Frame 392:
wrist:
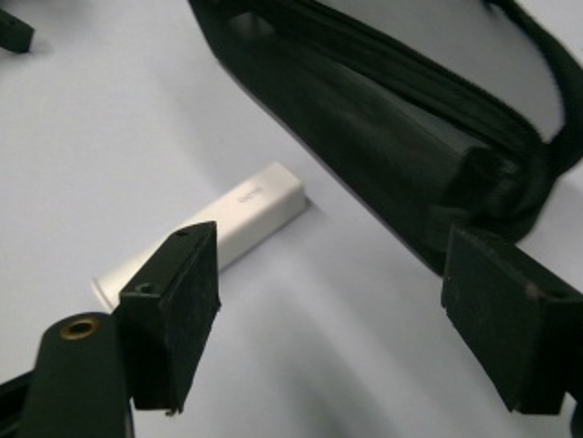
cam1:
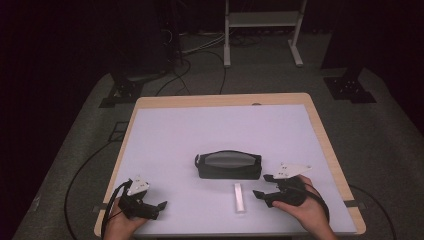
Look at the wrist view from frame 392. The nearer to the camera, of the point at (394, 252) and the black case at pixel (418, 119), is the black case at pixel (418, 119).
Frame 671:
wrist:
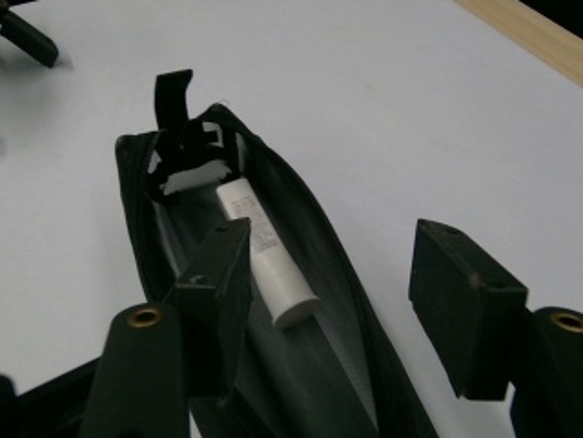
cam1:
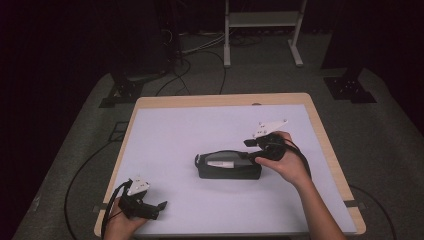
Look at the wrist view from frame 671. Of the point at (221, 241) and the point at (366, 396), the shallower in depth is the point at (221, 241).
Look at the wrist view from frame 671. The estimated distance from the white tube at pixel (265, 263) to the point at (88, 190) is 5 inches.
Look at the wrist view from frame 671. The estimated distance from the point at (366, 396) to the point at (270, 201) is 5 inches.
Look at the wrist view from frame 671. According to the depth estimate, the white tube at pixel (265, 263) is 8 inches from the camera.
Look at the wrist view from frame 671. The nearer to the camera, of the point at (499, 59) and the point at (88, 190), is the point at (88, 190).
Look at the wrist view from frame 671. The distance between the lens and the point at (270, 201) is 9 inches.
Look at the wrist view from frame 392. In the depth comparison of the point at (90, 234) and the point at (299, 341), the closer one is the point at (299, 341).
